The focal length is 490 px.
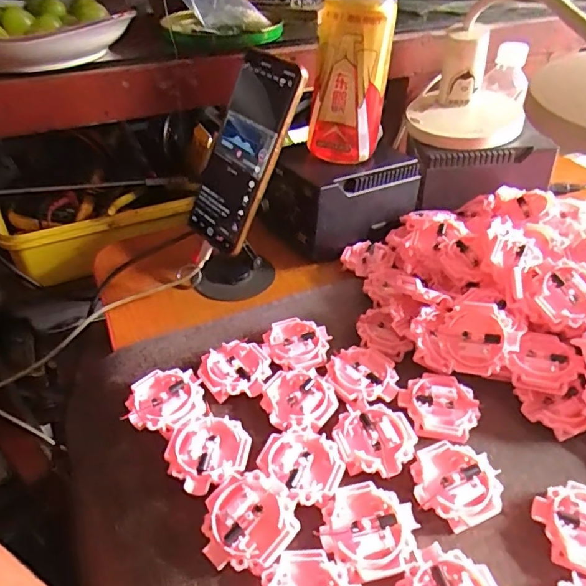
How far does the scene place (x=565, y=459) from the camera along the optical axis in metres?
0.338

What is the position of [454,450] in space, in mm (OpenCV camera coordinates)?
(106, 104, 323)

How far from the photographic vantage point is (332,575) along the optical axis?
26.4cm

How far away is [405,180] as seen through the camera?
1.698 ft

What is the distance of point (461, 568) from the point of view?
266mm

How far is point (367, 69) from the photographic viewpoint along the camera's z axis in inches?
17.70

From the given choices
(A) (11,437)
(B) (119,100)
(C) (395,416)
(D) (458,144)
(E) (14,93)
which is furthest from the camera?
(A) (11,437)

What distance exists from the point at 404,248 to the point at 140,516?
1.066 feet

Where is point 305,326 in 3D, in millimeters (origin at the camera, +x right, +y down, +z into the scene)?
(10, 28, 413)

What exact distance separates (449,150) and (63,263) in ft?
1.498

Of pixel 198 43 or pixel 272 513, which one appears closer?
pixel 272 513

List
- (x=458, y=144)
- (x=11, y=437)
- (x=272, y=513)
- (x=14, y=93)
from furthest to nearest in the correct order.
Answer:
1. (x=11, y=437)
2. (x=458, y=144)
3. (x=14, y=93)
4. (x=272, y=513)

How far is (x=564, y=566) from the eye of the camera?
10.91 inches

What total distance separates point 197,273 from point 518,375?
11.38 inches

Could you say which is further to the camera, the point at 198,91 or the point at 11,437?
the point at 11,437

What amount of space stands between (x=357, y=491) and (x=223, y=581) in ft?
0.303

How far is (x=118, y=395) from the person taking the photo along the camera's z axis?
37.4cm

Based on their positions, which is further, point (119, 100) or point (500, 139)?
point (500, 139)

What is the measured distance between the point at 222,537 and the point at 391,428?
0.424ft

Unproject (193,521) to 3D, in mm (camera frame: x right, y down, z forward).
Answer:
(-60, 138, 295)

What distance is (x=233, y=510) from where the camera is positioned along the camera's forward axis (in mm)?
285

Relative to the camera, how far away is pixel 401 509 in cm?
29.3

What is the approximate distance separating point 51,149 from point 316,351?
1.541 feet
